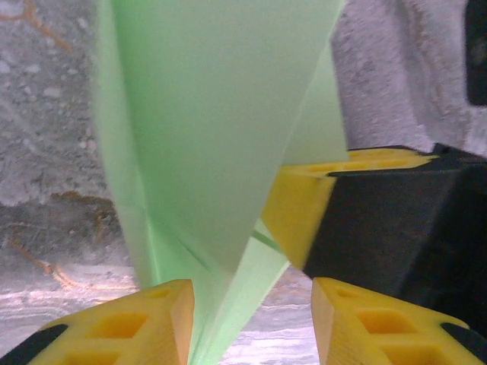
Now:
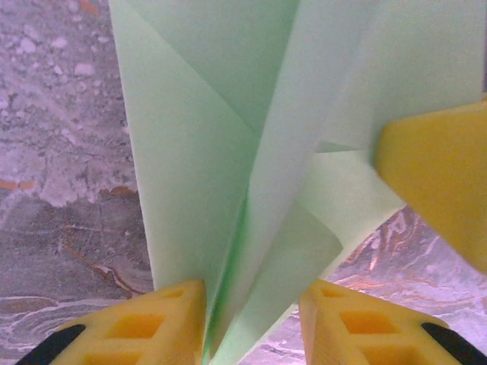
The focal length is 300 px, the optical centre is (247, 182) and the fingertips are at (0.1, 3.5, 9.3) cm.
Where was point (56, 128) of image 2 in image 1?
[18, 138]
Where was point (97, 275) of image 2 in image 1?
[38, 269]
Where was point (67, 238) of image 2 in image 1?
[13, 234]
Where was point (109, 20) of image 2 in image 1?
[80, 57]
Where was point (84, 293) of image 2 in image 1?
[21, 286]
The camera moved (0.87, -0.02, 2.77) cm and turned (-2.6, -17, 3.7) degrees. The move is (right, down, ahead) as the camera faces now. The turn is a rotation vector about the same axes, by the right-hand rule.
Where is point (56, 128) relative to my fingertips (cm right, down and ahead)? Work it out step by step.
Same point in image 1: (18, 138)
Lens distortion: small
Corrected for the turn = (18, 138) rotated by (2.6, 17, -3.7) degrees = (133, 142)
Shift in x = 133 − 56 = 77 px
Pixels from centre = 133 − 247 = -114 px
Depth = (focal length × move right − pixels from centre × move ahead) ÷ shift = (300 × 0.87 − (-114) × 2.77) ÷ 77 = (261 − (-315.78)) ÷ 77 = 576.78 ÷ 77 = 7.5 cm
Right of the camera = (x − centre x) × depth ÷ focal length = (56 − 247) × 7.5 ÷ 300 = -4.8 cm
Down from the camera = (y − centre y) × depth ÷ focal length = (128 − 182) × 7.5 ÷ 300 = -1.4 cm
Offset = (right, down, depth) − fingertips = (-4.8, -1.4, 7.5) − (0.1, 3.5, 9.3) = (-4.9, -4.9, -1.8) cm
Between the fingers? no
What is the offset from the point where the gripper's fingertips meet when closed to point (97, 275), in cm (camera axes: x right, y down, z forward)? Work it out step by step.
Same point in image 1: (38, 269)
Lens distortion: small
Corrected for the turn = (38, 269) rotated by (2.6, 17, -3.7) degrees = (156, 252)
Shift in x = 156 − 97 = 59 px
Pixels from centre = 156 − 247 = -91 px
Depth = (focal length × move right − pixels from centre × move ahead) ÷ shift = (300 × 0.87 − (-91) × 2.77) ÷ 59 = (261 − (-252.07)) ÷ 59 = 513.07 ÷ 59 = 8.7 cm
Right of the camera = (x − centre x) × depth ÷ focal length = (97 − 247) × 8.7 ÷ 300 = -4.3 cm
Down from the camera = (y − centre y) × depth ÷ focal length = (275 − 182) × 8.7 ÷ 300 = 2.7 cm
Offset = (right, down, depth) − fingertips = (-4.3, 2.7, 8.7) − (0.1, 3.5, 9.3) = (-4.4, -0.8, -0.6) cm
Between the fingers? maybe
